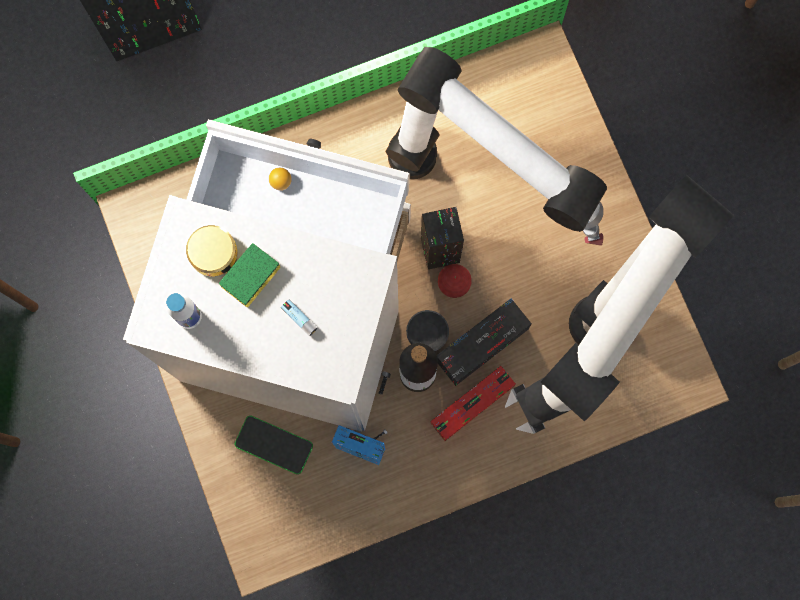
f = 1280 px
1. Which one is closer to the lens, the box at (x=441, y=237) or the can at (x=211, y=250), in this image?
can
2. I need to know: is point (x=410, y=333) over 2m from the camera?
yes
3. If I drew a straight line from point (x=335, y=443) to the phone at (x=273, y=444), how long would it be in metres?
0.21
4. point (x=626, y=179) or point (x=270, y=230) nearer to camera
point (x=270, y=230)
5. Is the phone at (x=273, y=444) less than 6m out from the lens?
yes
